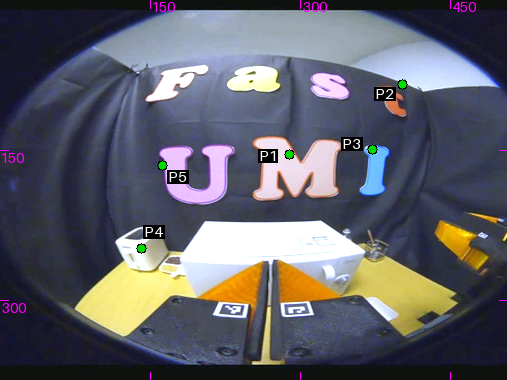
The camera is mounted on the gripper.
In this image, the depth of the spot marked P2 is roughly 63.4 cm.
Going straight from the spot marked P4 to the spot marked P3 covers 101.0 cm.
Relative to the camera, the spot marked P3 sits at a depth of 66.7 cm.
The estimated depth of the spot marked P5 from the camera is 66.1 cm.
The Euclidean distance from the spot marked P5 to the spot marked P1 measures 49.0 cm.
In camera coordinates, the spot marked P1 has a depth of 66.1 cm.
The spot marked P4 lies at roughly 52.7 cm from the camera.
